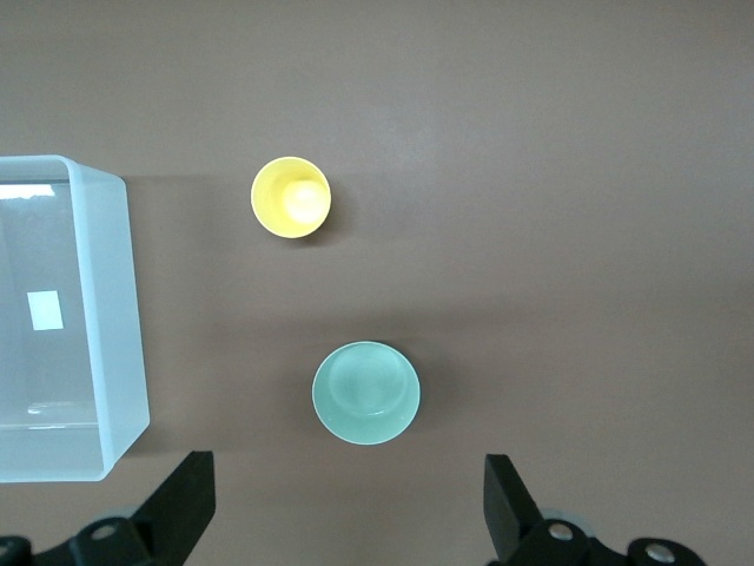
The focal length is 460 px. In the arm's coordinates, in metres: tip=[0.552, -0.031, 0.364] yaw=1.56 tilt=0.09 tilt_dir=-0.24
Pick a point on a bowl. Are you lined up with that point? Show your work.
Bowl: pixel (365, 389)
Spot straight below the gripper: (378, 286)
Gap right in the picture: about -0.018 m
Gap up in the picture: about -0.123 m
Picture right, in the arm's axes = (cos(yaw), sin(yaw)) = (cos(1.56), sin(1.56)) = (0.011, 1.000)
Picture up, in the arm's axes = (-sin(yaw), cos(yaw)) = (-1.000, 0.011)
Move = gap right * picture right + gap up * picture up = -0.018 * (0.011, 1.000) + (-0.123) * (-1.000, 0.011) = (0.123, -0.019) m
Goal = tip + move = (0.552, -0.031) + (0.123, -0.019) = (0.675, -0.050) m
Distance to move = sqrt(0.123^2 + (-0.019)^2) = 0.124 m
Lined up (within 0.02 m)? 0.124 >= 0.02, so no
